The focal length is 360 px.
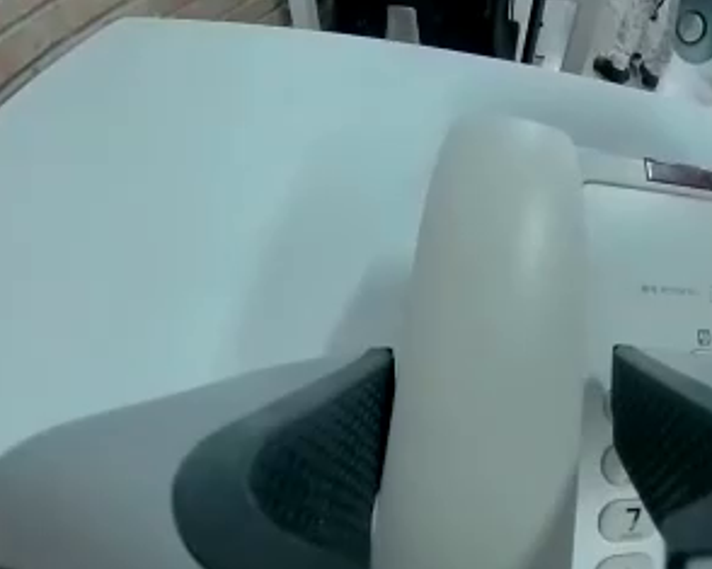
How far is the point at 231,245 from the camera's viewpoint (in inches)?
9.07

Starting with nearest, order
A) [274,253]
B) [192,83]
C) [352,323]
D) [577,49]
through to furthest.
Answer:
[352,323] → [274,253] → [192,83] → [577,49]

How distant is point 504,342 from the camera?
84 millimetres

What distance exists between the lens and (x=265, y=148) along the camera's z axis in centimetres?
26.7

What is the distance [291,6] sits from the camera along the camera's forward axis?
0.805 metres

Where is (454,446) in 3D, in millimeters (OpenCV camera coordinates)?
(20, 37, 83)

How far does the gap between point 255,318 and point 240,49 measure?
0.301 meters

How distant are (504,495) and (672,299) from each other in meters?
0.092

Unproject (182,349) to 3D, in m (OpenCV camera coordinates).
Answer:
(-0.090, 0.036, 0.205)

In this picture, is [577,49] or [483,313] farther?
[577,49]

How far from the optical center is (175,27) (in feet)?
1.329

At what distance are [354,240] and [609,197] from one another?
5.55 inches

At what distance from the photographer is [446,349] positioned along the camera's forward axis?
8.9 centimetres

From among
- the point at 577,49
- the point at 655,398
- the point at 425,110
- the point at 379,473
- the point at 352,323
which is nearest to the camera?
the point at 655,398

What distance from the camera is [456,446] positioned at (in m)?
0.082

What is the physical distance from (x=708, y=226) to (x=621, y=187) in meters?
0.043

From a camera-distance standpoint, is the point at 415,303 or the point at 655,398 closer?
the point at 655,398

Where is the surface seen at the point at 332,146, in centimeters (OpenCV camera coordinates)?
(-2.0, -9.6, 25.8)

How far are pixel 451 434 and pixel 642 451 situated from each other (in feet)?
0.147

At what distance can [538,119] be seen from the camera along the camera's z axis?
0.239 metres

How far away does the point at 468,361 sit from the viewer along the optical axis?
0.086 meters

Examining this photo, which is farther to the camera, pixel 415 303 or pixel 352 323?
pixel 352 323

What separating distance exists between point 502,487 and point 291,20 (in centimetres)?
108.2
